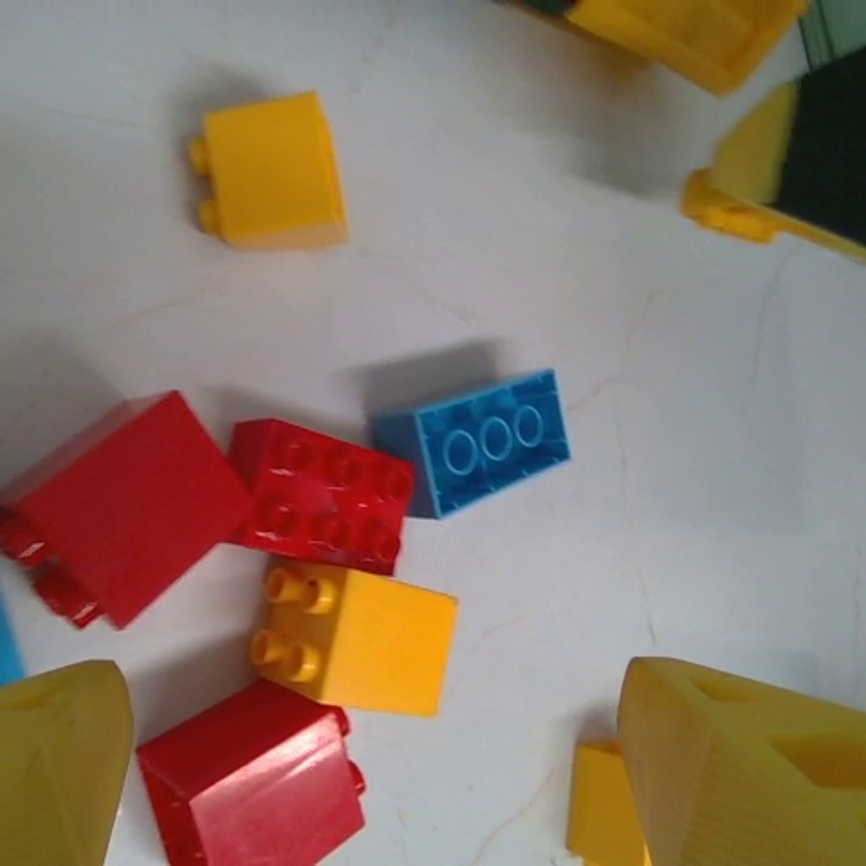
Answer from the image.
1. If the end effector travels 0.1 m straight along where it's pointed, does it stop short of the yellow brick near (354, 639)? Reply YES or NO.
NO
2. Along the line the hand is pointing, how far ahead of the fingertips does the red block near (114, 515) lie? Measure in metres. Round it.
Close to 0.05 m.
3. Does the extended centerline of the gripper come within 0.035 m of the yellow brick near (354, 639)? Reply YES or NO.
NO
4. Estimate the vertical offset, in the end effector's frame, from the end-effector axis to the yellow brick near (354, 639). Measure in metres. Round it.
Go 0.05 m down.
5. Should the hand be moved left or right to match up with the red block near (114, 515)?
I'd say left.
